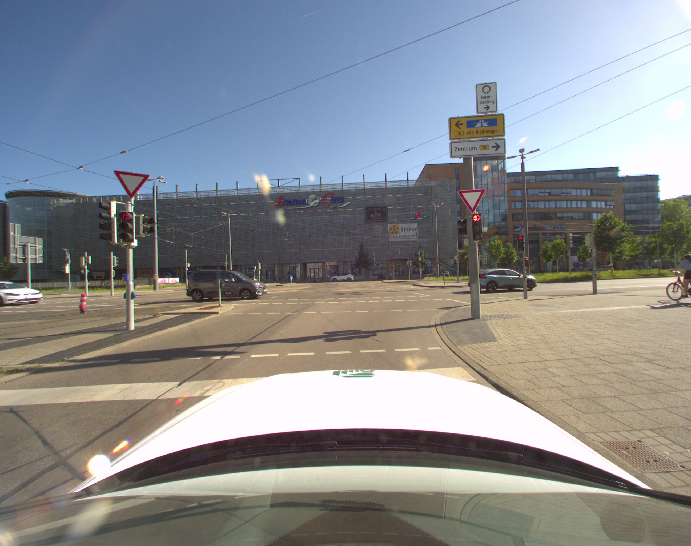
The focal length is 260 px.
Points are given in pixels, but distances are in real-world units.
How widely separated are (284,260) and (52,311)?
52.0 m

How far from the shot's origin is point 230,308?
1091 centimetres

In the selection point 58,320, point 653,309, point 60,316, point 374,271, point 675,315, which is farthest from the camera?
point 374,271

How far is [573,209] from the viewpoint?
67397 mm

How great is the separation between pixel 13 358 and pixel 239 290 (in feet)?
34.4

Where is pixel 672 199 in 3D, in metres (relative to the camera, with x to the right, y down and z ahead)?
(98.60, -21.78, 79.15)

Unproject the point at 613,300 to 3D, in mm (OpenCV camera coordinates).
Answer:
(10468, 1120, 10288)

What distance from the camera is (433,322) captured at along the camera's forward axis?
7.90 metres

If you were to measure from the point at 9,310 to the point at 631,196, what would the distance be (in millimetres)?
115870

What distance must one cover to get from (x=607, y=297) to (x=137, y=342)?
1692 cm

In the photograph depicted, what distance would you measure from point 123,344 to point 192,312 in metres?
4.12

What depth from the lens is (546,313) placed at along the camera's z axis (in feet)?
26.1

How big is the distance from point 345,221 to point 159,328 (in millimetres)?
57387

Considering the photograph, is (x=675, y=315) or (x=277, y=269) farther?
(x=277, y=269)

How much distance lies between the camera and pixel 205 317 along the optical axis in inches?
355

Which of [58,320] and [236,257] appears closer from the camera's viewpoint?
[58,320]

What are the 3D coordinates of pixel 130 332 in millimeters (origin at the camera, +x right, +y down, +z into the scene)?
(-5710, 1568, 6704)

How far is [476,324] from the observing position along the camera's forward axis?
710 centimetres

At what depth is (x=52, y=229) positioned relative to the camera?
219 ft

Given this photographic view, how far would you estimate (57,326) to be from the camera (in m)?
7.79

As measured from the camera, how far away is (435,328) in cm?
703

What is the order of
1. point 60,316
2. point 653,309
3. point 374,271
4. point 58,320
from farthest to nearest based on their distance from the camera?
1. point 374,271
2. point 60,316
3. point 58,320
4. point 653,309

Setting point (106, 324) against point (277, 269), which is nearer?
point (106, 324)
